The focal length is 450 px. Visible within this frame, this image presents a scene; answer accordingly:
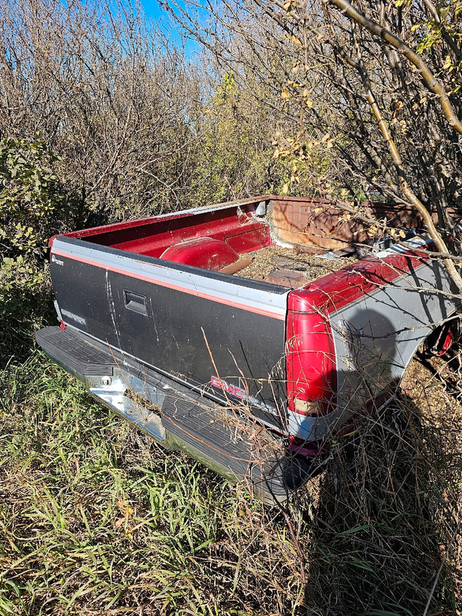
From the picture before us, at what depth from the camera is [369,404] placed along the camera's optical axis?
2516 millimetres

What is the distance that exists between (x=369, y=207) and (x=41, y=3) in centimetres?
521

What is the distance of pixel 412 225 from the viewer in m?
4.15

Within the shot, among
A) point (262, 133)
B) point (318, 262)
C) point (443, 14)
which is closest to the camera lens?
point (443, 14)

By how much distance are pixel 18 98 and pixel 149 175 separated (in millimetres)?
2151

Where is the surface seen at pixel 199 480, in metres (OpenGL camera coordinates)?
(-0.20, -1.11, -2.86)

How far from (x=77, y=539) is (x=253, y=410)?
1219 millimetres

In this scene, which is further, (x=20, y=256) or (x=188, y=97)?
(x=188, y=97)

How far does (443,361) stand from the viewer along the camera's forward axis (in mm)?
3810

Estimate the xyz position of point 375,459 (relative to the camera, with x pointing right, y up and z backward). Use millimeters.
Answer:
(768, -808, -2372)

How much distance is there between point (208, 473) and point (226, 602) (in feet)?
2.76

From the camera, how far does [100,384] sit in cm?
314

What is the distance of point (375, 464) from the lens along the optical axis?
2368mm

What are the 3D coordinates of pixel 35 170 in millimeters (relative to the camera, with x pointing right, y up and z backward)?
(-2007, 1409, -4580)

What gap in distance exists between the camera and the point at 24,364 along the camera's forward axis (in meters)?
4.34

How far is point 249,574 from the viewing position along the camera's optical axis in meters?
2.27

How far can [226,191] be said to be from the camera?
8281 millimetres

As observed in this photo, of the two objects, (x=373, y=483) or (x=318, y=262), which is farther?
(x=318, y=262)

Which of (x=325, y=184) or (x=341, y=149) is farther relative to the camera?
(x=341, y=149)

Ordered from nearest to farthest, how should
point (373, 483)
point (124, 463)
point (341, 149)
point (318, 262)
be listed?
point (373, 483)
point (124, 463)
point (341, 149)
point (318, 262)

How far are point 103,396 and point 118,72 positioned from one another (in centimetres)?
578

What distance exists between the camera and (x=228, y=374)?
2.49 meters

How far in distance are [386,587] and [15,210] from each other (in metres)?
4.54
